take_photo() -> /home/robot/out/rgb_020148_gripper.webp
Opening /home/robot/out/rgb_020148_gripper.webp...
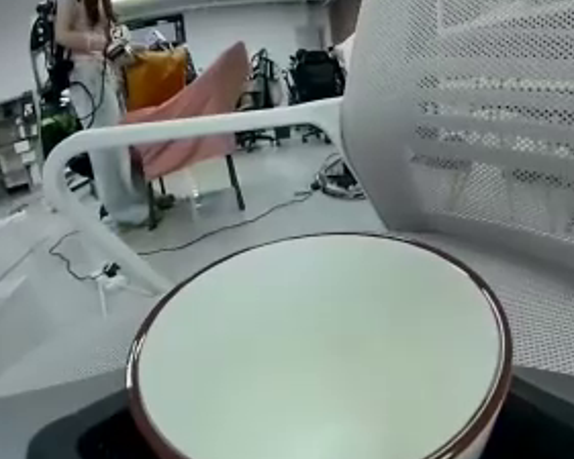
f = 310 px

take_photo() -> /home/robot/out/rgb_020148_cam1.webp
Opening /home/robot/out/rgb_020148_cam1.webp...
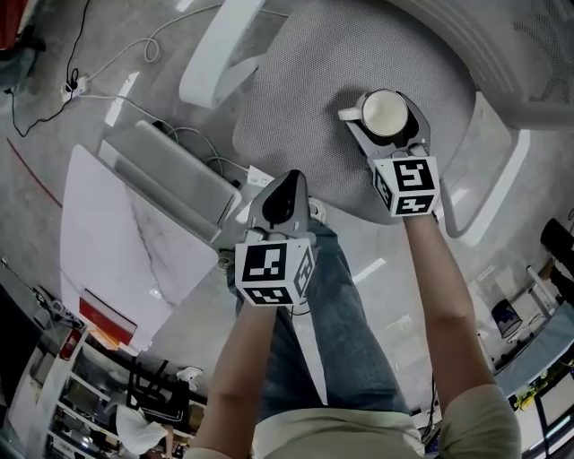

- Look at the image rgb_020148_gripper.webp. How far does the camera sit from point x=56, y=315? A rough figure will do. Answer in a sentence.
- Along the camera's viewing axis, point x=56, y=315 is 3ft out.
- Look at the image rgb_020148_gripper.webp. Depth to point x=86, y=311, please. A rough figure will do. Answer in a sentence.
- Point x=86, y=311 sits 3ft from the camera.
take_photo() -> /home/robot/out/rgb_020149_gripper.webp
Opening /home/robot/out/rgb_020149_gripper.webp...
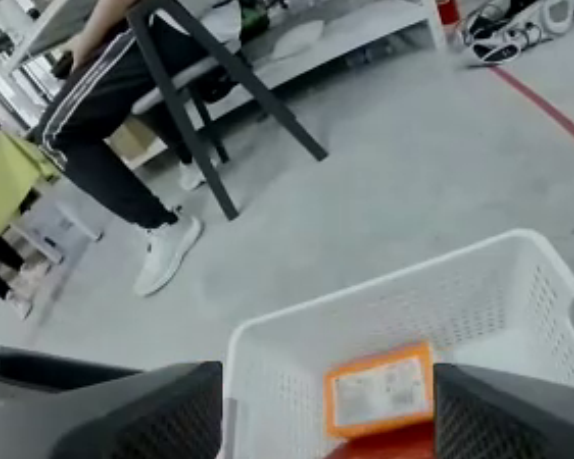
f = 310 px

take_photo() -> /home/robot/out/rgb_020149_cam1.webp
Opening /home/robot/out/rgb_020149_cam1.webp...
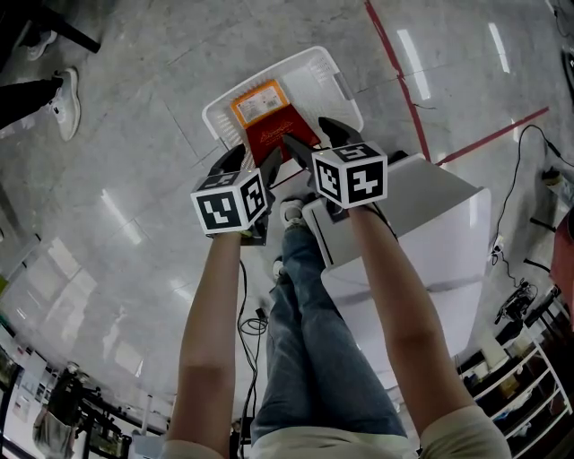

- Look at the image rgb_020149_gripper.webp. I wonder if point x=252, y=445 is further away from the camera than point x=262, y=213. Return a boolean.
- false
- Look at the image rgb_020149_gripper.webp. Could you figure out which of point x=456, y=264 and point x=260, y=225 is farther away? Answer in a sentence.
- Ranking point x=456, y=264 and point x=260, y=225 by depth, the farther comes out as point x=260, y=225.
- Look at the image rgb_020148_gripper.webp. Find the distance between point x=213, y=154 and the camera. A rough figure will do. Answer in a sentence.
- Along the camera's viewing axis, point x=213, y=154 is 5ft out.
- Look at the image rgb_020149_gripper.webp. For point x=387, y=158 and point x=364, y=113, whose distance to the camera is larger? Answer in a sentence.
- Seen from the camera, of point x=387, y=158 and point x=364, y=113 the further one is point x=364, y=113.
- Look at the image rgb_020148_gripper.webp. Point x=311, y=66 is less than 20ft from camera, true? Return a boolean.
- true
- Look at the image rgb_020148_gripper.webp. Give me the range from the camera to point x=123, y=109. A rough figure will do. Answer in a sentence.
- The depth of point x=123, y=109 is 5ft.
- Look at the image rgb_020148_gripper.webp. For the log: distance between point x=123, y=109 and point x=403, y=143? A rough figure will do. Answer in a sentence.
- Between point x=123, y=109 and point x=403, y=143, the distance is 5ft.
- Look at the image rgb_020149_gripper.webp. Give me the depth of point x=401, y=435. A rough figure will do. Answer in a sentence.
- The estimated depth of point x=401, y=435 from the camera is 1ft.
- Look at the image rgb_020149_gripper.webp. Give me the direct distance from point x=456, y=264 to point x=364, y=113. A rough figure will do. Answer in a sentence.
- The straight-line distance between point x=456, y=264 and point x=364, y=113 is 3ft.
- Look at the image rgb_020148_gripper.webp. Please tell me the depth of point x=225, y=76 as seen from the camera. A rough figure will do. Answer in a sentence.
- The estimated depth of point x=225, y=76 from the camera is 5ft.
